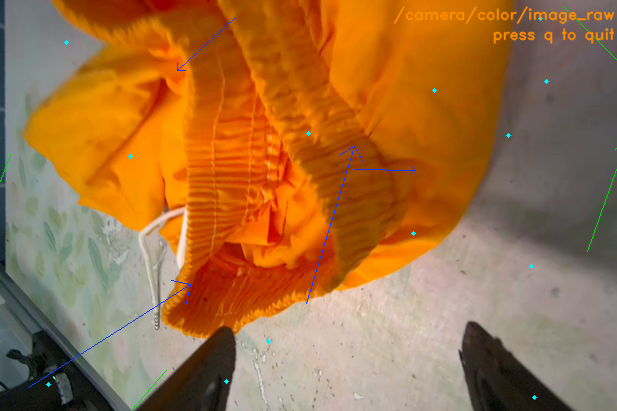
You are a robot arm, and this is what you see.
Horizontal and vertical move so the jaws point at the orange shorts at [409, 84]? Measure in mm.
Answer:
32 millimeters to the right, then 71 millimeters up
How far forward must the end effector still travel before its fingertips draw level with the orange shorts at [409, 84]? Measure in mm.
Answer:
65 millimeters
